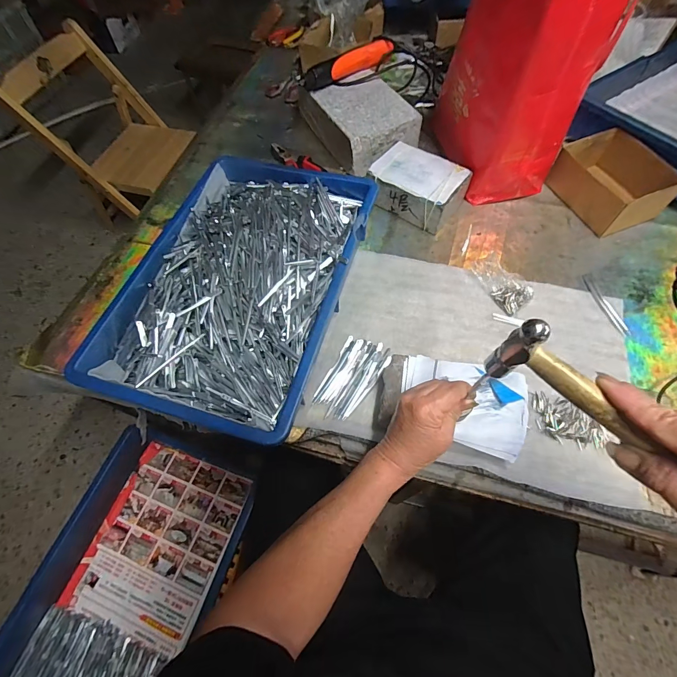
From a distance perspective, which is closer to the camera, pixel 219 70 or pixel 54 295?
pixel 54 295

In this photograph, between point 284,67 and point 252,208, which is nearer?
point 252,208

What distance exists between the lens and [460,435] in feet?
1.32

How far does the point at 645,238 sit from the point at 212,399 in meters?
0.69

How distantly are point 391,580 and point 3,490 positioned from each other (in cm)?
95.5

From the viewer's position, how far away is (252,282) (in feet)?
1.56

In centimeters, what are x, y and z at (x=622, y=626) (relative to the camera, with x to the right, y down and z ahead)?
(59.2, 59.9, 73.6)

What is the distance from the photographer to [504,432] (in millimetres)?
398

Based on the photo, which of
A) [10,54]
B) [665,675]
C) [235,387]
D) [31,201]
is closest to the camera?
[235,387]

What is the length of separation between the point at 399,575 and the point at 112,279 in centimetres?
84.6

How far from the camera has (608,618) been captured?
2.445ft

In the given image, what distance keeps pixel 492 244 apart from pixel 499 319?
5.48 inches

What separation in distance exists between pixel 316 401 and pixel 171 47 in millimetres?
2294

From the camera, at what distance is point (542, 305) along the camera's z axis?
511 mm

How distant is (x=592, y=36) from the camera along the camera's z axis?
1.341 ft

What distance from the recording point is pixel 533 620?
1.318 ft

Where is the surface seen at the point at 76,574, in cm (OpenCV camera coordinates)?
(-43.2, 38.9, 58.4)

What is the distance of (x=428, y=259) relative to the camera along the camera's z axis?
568 mm

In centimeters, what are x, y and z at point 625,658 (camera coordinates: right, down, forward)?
(57.8, 64.6, 71.3)

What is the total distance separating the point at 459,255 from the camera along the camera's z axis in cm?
56.5

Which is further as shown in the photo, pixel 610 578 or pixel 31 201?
pixel 31 201

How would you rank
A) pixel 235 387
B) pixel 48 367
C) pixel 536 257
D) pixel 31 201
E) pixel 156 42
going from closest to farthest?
pixel 235 387 → pixel 48 367 → pixel 536 257 → pixel 31 201 → pixel 156 42

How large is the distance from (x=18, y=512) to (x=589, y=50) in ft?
4.49
